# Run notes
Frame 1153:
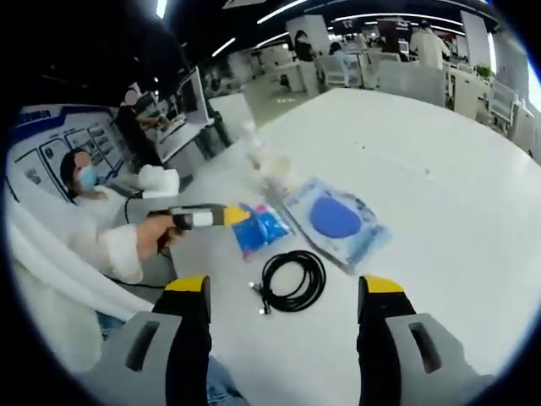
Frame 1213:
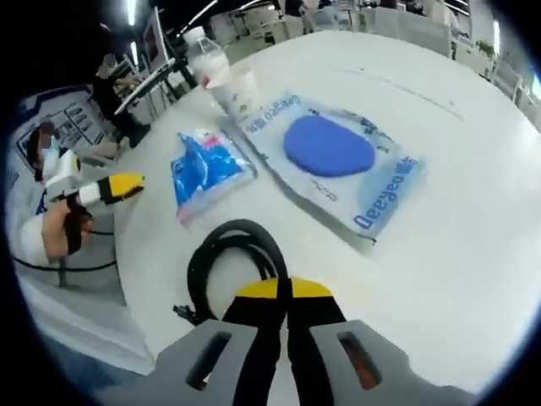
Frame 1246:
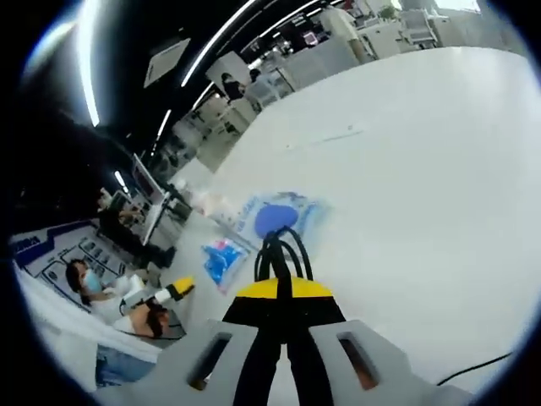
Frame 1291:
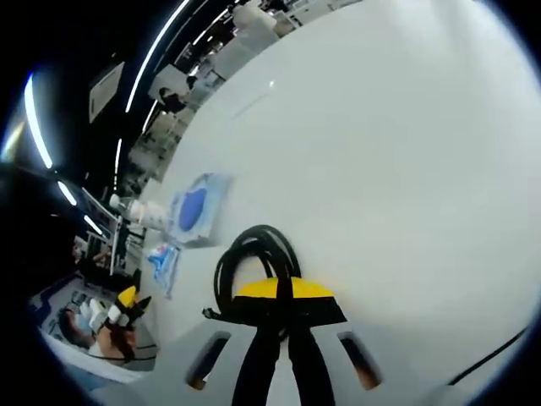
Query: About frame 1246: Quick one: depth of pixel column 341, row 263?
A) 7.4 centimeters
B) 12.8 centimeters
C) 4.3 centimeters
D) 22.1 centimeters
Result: D) 22.1 centimeters
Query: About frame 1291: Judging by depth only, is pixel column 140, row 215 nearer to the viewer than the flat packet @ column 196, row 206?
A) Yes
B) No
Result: B) No
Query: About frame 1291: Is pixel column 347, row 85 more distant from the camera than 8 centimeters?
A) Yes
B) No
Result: A) Yes
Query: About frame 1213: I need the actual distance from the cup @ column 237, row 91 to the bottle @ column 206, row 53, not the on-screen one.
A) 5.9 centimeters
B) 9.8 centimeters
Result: B) 9.8 centimeters
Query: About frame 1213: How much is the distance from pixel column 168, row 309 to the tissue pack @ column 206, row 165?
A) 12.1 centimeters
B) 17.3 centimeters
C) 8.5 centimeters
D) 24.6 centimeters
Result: B) 17.3 centimeters
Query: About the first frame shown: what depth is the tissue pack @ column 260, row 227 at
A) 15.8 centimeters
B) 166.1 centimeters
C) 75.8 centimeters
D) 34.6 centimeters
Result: D) 34.6 centimeters
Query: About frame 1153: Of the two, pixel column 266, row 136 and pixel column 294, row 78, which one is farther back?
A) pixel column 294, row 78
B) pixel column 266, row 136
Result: A) pixel column 294, row 78
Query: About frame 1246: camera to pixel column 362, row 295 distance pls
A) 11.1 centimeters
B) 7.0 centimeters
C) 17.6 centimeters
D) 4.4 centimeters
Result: C) 17.6 centimeters
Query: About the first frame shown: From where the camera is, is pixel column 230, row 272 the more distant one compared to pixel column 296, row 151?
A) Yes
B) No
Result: B) No
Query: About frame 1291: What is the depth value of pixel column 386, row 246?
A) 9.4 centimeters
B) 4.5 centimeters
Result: A) 9.4 centimeters
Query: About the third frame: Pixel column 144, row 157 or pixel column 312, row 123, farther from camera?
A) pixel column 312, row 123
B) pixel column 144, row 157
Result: B) pixel column 144, row 157
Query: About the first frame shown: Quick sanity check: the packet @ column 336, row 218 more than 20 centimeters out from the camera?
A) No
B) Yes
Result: B) Yes
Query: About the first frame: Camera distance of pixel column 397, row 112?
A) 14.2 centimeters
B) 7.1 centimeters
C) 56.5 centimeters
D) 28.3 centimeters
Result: C) 56.5 centimeters
